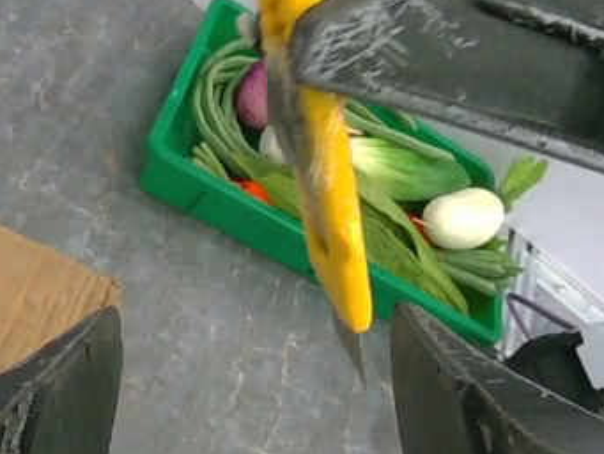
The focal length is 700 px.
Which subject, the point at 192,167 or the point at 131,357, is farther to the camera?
the point at 192,167

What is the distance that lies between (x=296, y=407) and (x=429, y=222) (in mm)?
216

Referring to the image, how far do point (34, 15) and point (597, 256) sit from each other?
69.7 cm

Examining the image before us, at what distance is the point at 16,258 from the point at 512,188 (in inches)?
23.38

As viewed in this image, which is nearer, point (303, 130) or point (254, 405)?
point (303, 130)

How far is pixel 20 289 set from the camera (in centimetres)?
28.8

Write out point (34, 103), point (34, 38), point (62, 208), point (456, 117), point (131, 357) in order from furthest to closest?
point (34, 38) → point (34, 103) → point (62, 208) → point (131, 357) → point (456, 117)

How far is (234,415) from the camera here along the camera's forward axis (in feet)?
1.710

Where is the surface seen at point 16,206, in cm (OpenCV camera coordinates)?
(-21.4, -1.5, 51.0)

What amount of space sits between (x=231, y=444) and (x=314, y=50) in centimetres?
43.0

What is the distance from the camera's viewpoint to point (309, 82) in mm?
128

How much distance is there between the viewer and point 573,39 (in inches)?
5.51

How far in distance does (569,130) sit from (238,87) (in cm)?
53.6

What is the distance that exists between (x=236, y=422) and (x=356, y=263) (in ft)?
1.289

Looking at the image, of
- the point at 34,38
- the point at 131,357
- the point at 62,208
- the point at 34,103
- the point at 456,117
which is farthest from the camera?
the point at 34,38

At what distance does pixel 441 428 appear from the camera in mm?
107

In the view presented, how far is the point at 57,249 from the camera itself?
511 mm

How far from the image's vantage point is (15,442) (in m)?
0.082

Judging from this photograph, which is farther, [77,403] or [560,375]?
[560,375]

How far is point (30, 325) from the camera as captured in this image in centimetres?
28.2

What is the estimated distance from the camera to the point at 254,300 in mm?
592

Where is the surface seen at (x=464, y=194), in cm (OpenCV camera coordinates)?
(15.8, -3.2, 68.9)

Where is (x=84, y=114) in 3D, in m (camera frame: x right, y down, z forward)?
(-0.190, -0.098, 0.596)
